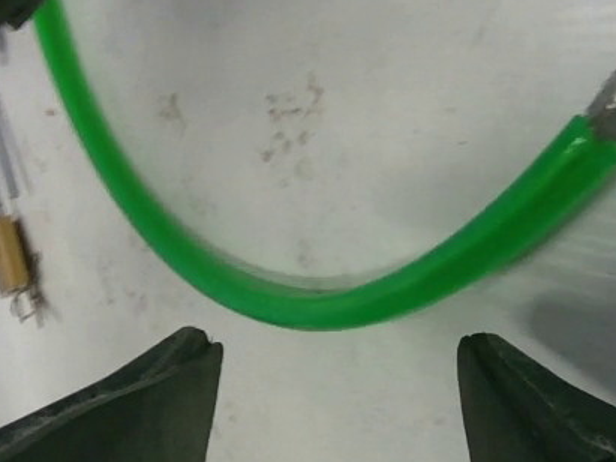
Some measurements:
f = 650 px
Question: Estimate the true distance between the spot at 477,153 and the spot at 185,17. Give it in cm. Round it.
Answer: 13

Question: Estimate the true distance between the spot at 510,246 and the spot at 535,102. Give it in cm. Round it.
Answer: 3

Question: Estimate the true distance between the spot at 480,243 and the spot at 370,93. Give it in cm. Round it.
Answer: 5

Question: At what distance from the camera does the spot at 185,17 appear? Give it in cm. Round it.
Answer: 23

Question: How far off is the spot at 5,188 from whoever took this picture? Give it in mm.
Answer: 435

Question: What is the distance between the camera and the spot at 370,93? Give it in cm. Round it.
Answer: 17

